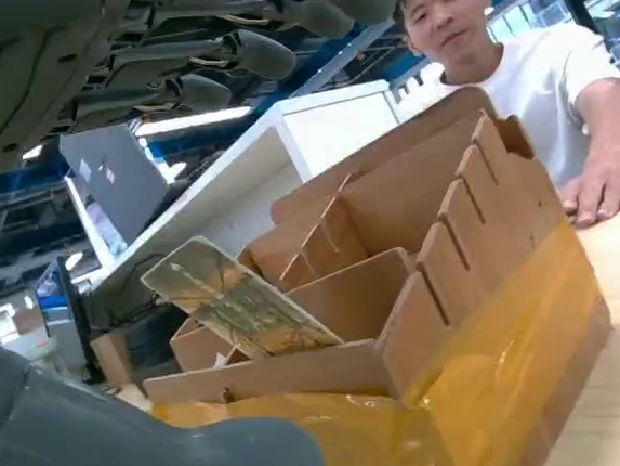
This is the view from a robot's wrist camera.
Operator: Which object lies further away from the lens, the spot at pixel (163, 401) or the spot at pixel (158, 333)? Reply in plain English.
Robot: Of the two, the spot at pixel (163, 401) and the spot at pixel (158, 333), the farther is the spot at pixel (158, 333).
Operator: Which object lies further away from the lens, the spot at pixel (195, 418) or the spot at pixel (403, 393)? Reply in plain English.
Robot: Of the two, the spot at pixel (195, 418) and the spot at pixel (403, 393), the farther is the spot at pixel (195, 418).
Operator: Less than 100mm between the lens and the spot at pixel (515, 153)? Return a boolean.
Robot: false
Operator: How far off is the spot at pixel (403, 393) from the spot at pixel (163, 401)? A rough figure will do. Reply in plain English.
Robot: The vector from the spot at pixel (163, 401) to the spot at pixel (403, 393) has a length of 178mm.
